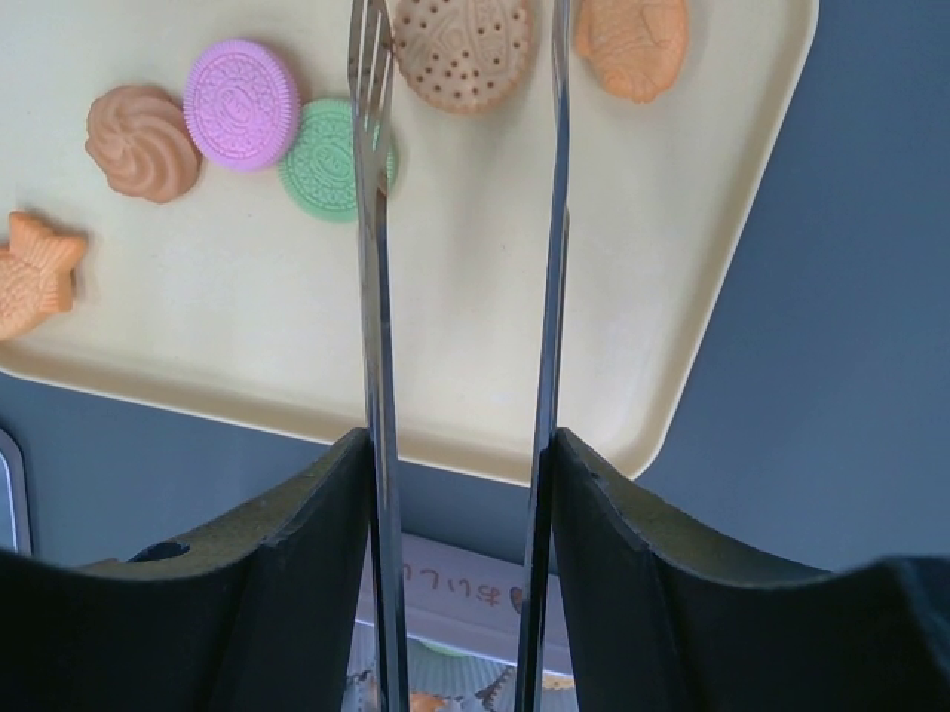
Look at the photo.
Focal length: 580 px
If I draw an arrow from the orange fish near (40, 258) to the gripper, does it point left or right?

right

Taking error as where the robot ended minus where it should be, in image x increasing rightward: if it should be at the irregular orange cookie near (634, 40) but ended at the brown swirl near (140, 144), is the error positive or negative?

negative

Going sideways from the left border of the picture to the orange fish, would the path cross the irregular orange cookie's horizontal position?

no

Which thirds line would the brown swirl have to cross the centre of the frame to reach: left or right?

right

